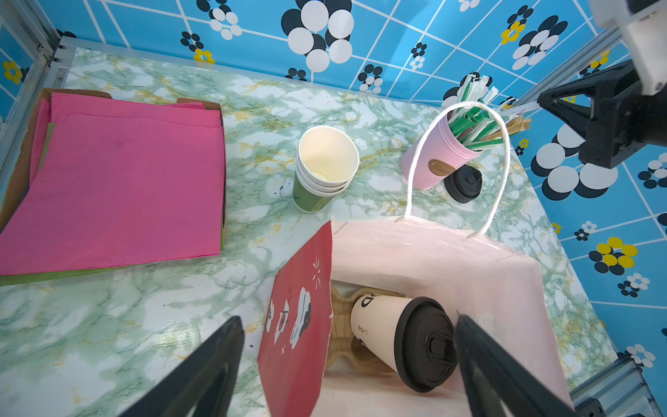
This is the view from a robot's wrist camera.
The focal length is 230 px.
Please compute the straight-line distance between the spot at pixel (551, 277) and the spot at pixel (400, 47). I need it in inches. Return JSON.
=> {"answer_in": 26.9}
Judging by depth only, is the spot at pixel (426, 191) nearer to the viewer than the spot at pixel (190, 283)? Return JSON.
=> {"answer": false}
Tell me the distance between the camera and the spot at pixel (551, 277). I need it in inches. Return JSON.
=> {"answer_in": 24.2}
